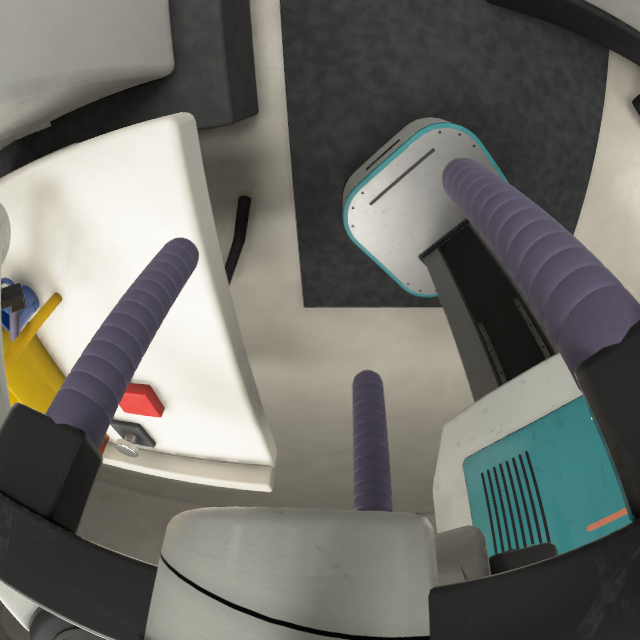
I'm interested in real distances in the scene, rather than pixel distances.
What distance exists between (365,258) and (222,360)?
93.4 cm

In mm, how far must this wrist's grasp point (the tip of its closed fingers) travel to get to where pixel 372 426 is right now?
71

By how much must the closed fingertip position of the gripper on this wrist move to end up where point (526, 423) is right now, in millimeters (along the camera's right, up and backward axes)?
(215, -130, -149)

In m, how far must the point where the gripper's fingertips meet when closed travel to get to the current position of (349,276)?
1.24

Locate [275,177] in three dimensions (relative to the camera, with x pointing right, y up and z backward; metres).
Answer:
(-0.163, 0.523, -1.110)

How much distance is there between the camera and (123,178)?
30.1 cm

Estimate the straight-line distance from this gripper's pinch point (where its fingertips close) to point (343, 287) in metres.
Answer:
1.27

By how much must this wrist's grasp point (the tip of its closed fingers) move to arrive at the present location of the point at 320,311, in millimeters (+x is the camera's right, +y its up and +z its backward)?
(-4, 21, -1377)

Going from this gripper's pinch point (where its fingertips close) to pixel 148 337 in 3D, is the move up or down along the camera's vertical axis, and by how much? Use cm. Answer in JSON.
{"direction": "down", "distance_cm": 2.4}

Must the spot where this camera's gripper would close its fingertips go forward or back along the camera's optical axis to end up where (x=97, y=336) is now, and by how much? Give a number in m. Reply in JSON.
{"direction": "back", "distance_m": 0.062}

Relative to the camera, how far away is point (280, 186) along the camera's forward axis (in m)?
1.13

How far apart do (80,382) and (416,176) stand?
92.8 cm

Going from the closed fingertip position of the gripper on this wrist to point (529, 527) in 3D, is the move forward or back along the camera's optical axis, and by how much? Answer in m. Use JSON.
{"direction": "forward", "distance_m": 0.079}

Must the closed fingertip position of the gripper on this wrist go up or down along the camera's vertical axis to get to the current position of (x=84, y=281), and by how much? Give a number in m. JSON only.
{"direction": "up", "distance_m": 0.039}

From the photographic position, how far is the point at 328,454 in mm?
2489

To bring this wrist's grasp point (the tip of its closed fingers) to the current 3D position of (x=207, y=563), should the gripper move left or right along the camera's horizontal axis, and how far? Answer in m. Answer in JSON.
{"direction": "left", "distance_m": 0.022}

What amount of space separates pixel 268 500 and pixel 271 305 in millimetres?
2984

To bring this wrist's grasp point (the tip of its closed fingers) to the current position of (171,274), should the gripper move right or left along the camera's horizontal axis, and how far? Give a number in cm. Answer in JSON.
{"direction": "left", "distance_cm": 5.9}

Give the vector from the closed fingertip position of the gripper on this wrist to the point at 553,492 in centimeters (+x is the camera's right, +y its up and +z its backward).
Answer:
(21.4, -18.1, -8.1)

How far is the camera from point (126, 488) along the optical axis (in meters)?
3.95
